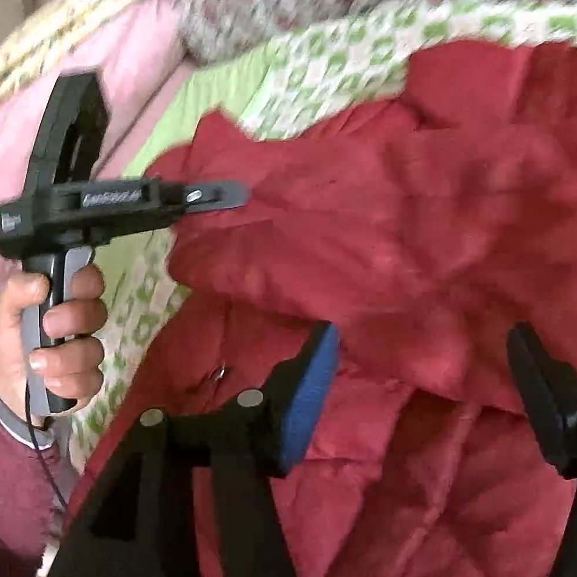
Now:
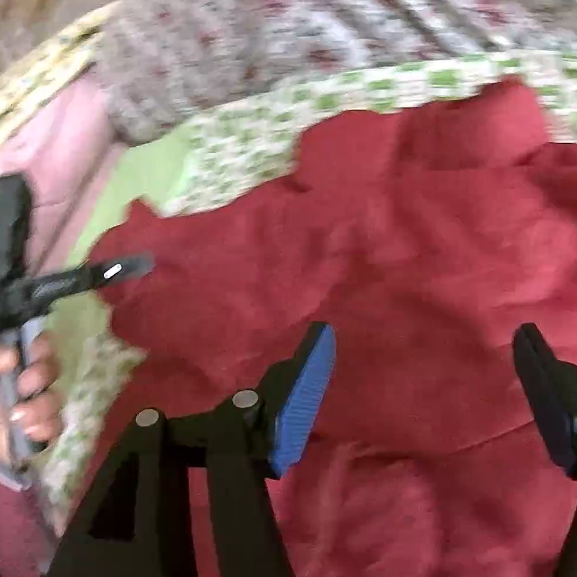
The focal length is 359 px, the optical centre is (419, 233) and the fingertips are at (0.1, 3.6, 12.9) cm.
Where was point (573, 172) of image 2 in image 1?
out of view
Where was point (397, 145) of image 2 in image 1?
[527, 80]
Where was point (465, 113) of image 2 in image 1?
out of view
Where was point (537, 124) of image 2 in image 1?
out of view
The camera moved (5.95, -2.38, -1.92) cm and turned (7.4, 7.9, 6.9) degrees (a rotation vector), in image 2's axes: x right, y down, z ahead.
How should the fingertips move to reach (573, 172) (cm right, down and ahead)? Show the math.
Same point in image 1: out of view, so can't triangulate
Depth by eye ≈ 20.2 cm
Right of the camera ≈ 9.4 cm
Down from the camera ≈ -3.8 cm
Offset = (right, down, depth) - fingertips = (9.4, -3.8, 20.2) - (0.1, 3.6, 12.9) = (9.3, -7.4, 7.3) cm
Between the fingers? no
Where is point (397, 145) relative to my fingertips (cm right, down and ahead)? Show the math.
Same point in image 1: (527, 80)
Lens distortion: too large to triangulate
Depth by eye ≈ 33.6 cm
Right of the camera ≈ -2.1 cm
Down from the camera ≈ -8.5 cm
Offset = (right, down, depth) - fingertips = (-2.1, -8.5, 33.6) - (0.1, 3.6, 12.9) = (-2.2, -12.1, 20.7) cm
Between the fingers? no
